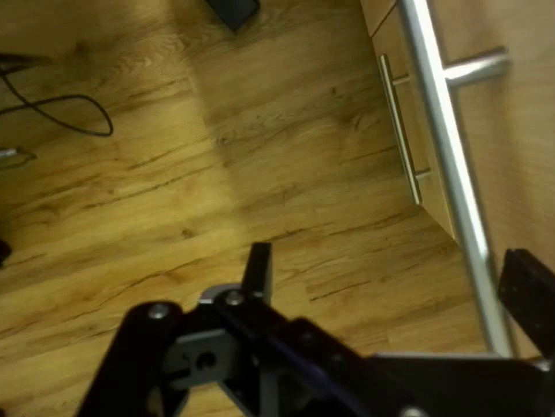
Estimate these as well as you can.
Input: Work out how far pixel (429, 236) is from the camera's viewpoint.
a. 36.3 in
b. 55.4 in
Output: a.
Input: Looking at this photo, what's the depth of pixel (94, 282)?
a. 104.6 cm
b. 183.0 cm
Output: a.
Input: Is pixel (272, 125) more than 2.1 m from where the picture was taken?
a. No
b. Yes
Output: a.
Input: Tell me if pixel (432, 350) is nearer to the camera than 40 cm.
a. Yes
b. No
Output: b.
